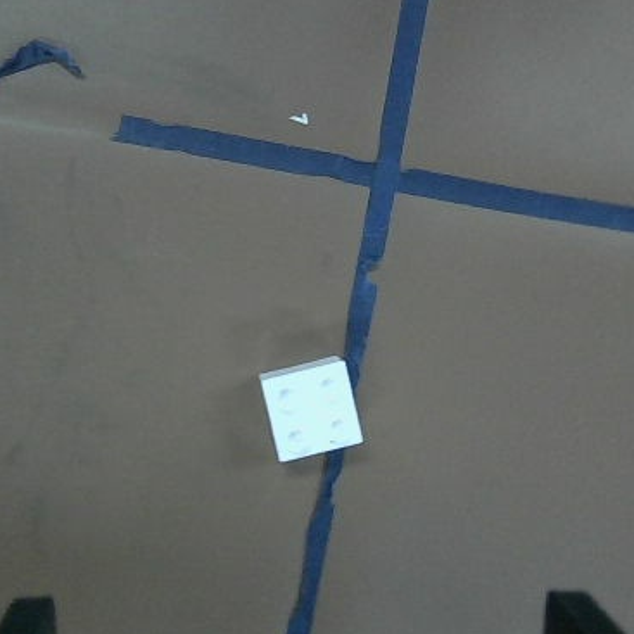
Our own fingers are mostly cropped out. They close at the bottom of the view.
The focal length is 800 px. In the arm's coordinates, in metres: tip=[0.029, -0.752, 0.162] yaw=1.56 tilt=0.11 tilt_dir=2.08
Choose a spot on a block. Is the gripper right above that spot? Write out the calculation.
Block: at (308, 398)
Spot straight below the gripper: (231, 449)
Offset right in the picture ≈ 0.028 m
Offset up in the picture ≈ 0.023 m
Picture right, in the arm's axes = (cos(yaw), sin(yaw)) = (cos(1.56), sin(1.56)) = (0.011, 1.000)
Picture up, in the arm's axes = (-sin(yaw), cos(yaw)) = (-1.000, 0.011)
Move = offset right × picture right + offset up × picture up = 0.028 × (0.011, 1.000) + 0.023 × (-1.000, 0.011) = (-0.023, 0.028) m
New position = tip + move = (0.029, -0.752) + (-0.023, 0.028) = (0.006, -0.724) m
Length of the move = √((-0.023)² + 0.028²) = 0.036 m
Lined up (within 0.02 m)? 0.036 ≥ 0.02, so no
